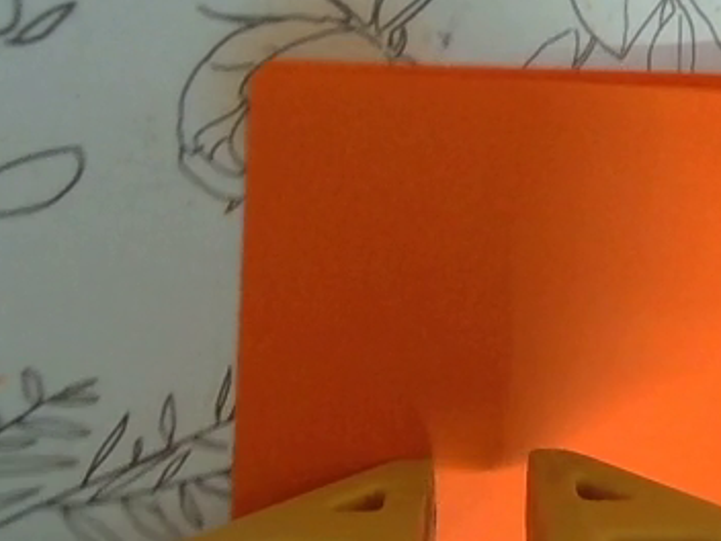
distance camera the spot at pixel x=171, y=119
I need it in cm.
around 6.5cm
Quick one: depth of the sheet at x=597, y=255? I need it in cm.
around 8.6cm
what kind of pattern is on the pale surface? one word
Botanical
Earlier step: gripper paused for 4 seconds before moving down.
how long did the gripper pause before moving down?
It paused for 4 seconds.
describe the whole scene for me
A flat orange item with a rounded corner lies on a pale surface printed with dark line drawings of plants. Two yellow gripper fingers reach in from the bottom edge over the orange item, and a shadow falls across part of it.
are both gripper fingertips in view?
Yes, both are visible.
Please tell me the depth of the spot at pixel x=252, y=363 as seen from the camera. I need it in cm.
around 7.9cm
